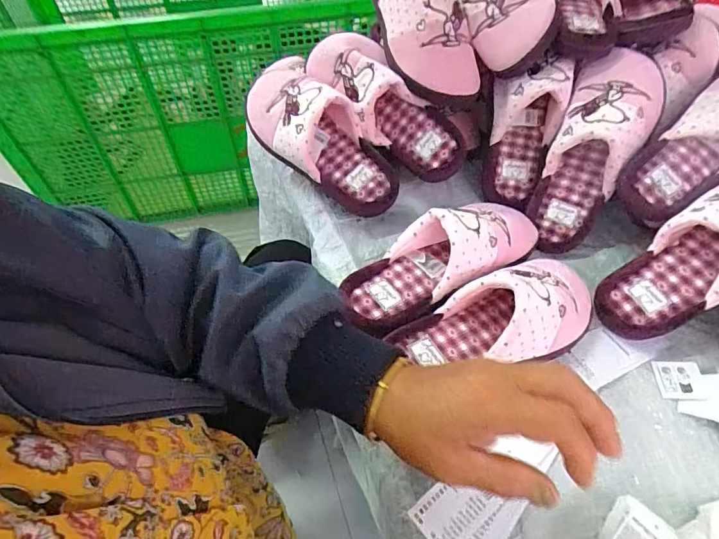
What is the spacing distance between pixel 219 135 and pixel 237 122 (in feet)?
0.192

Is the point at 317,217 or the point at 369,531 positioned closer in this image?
the point at 317,217

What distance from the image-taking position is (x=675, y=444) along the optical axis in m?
0.414

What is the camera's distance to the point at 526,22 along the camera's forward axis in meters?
0.534

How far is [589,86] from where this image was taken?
52.9 cm

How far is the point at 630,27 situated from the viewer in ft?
1.729

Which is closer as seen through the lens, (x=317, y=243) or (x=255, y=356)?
(x=255, y=356)

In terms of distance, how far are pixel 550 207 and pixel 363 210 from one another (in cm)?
22.2

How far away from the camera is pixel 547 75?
1.704 feet

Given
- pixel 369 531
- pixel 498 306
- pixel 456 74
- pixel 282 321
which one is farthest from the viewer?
pixel 369 531

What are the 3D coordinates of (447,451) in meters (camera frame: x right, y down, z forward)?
(0.052, 0.108, 0.272)

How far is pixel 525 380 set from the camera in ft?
0.899

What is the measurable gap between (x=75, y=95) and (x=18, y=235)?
0.895 m

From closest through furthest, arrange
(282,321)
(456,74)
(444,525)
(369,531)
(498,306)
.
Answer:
(282,321)
(444,525)
(498,306)
(456,74)
(369,531)

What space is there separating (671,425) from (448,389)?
28.3 centimetres

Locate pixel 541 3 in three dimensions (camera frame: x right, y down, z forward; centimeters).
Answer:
(20.9, -30.6, 52.6)

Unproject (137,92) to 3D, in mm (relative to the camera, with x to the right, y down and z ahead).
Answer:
(-454, -362, 938)

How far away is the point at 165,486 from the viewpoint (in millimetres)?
244

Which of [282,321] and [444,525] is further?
[444,525]

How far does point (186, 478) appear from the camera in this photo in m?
0.263

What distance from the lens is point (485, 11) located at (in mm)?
549

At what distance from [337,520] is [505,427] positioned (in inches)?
26.84

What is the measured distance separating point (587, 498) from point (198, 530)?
1.030 ft
